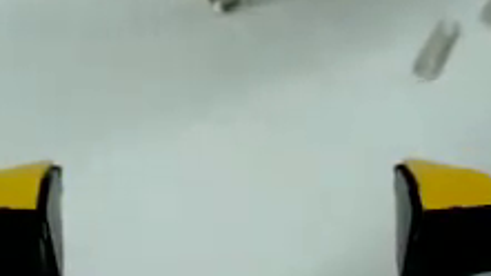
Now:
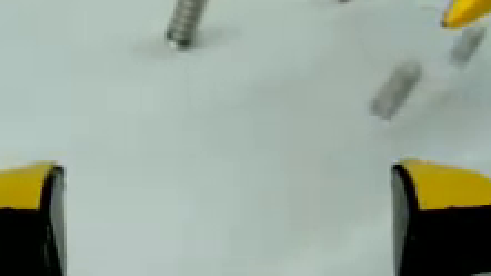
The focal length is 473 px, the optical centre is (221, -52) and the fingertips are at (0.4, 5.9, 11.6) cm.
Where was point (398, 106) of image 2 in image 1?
[441, 64]
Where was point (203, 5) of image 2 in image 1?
out of view
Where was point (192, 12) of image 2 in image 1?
out of view
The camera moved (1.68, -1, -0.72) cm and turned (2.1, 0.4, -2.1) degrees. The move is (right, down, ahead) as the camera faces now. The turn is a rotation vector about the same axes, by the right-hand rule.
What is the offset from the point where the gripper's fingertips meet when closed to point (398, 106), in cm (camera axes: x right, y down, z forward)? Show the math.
Same point in image 1: (441, 64)
Lens distortion: too large to triangulate
Depth by eye ~ 25.3 cm
Right of the camera ~ 10.4 cm
Down from the camera ~ 9.3 cm
Offset = (right, down, depth) - fingertips = (10.4, 9.3, 25.3) - (0.4, 5.9, 11.6) = (10.0, 3.4, 13.7) cm
Between the fingers? no
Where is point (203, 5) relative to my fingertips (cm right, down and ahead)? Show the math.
Same point in image 1: out of view, so can't triangulate
Depth by eye ~ 24.1 cm
Right of the camera = (x - centre x) * depth / focal length = (203 - 221) * 24.1 / 473 = -0.9 cm
Down from the camera = (y - centre y) * depth / focal length = (5 - (-52)) * 24.1 / 473 = 2.9 cm
Offset = (right, down, depth) - fingertips = (-0.9, 2.9, 24.1) - (0.4, 5.9, 11.6) = (-1.3, -3.0, 12.5) cm
Between the fingers? no
